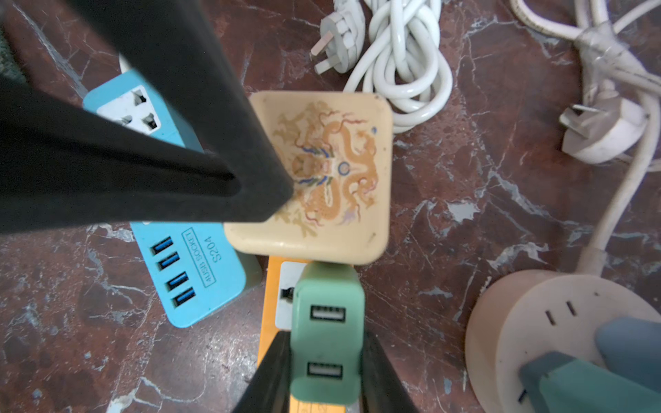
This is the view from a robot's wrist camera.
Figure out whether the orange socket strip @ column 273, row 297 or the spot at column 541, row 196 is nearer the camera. orange socket strip @ column 273, row 297
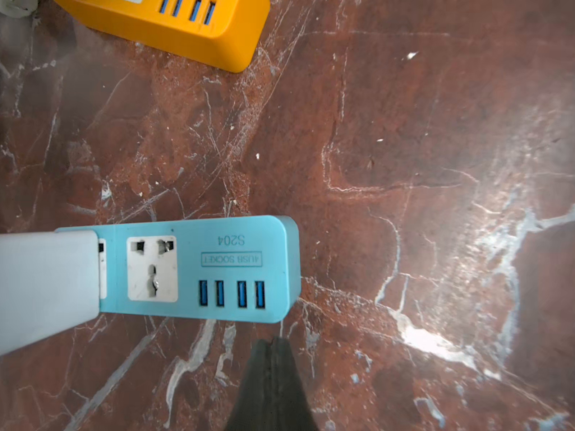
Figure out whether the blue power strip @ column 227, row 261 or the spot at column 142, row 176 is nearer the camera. blue power strip @ column 227, row 261
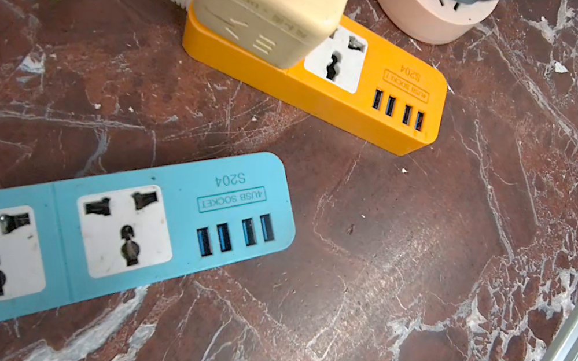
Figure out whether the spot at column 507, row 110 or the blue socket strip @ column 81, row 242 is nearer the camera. blue socket strip @ column 81, row 242
